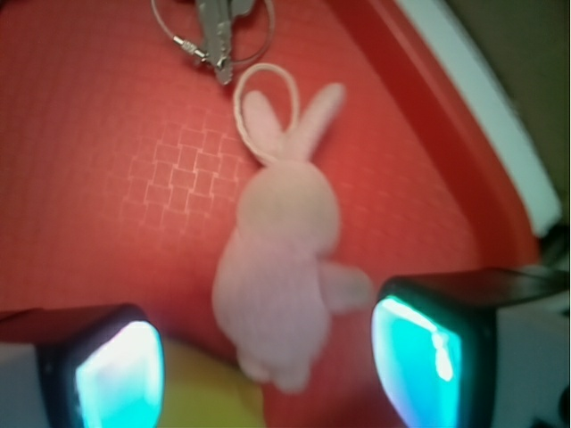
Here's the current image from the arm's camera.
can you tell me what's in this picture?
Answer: a pale pink bunny figure with a loop of cord at its head lies on a red textured tray, with a metal object with a wire loop above it, part of something yellow below, and gripper fingers at the bottom corners.
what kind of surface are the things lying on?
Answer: a red textured tray
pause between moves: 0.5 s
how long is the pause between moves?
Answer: 0.5 s
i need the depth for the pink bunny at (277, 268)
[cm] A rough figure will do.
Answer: It's roughly 8 cm from the lens.
